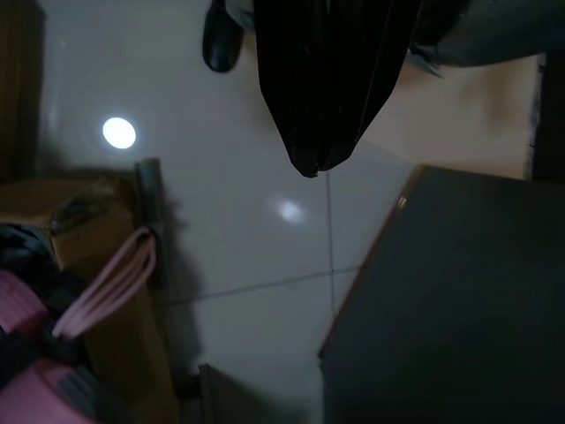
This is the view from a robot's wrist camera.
Input: How far away does point 34,359 sit from the point where this was shot? Report lengths in cm. Round it. Say it as you would aloud.
Output: Twenty-nine centimetres
Input: How distant is point 316,254 from point 41,222? Report lengths in cm. Round it. Say it as you would aloud.
Output: Fifty-nine centimetres
Input: Need depth of point 329,378 from the camera. Report lengths in cm. Round it. Say it as you would aloud.
Output: Eighty centimetres
Input: Work out how far point 316,254 is from the camera's viewpoint. Report lengths in cm. Round it. Say it as you would aloud.
Output: Eighty-one centimetres
Input: Hey, which is nearer the camera, point 41,222 or point 215,360?
Output: Point 41,222
Input: How far do you reckon point 540,75 is from point 215,360? Report lengths in cm. Round it. Say it as you would aloud.
Output: One hundred three centimetres
